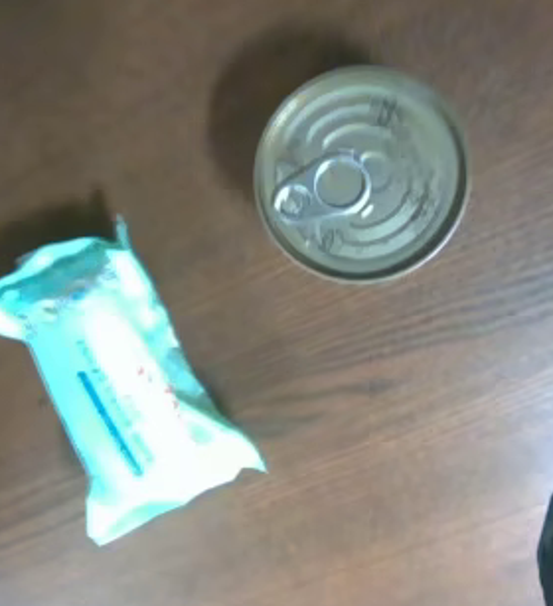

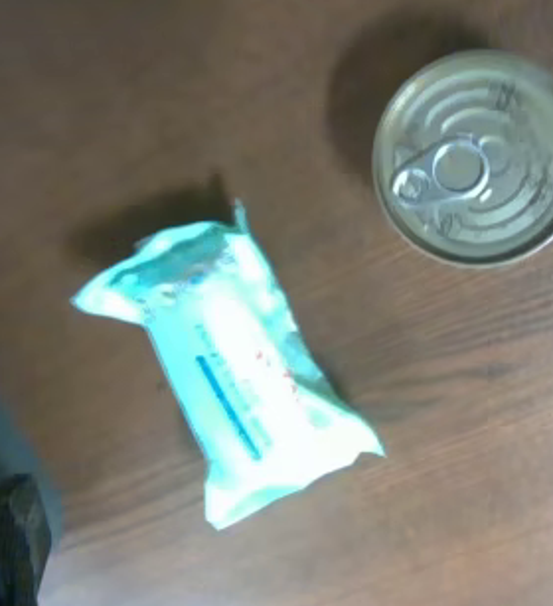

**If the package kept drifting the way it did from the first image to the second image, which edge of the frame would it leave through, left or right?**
right

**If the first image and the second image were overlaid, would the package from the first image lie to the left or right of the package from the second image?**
left

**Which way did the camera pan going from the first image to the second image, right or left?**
left

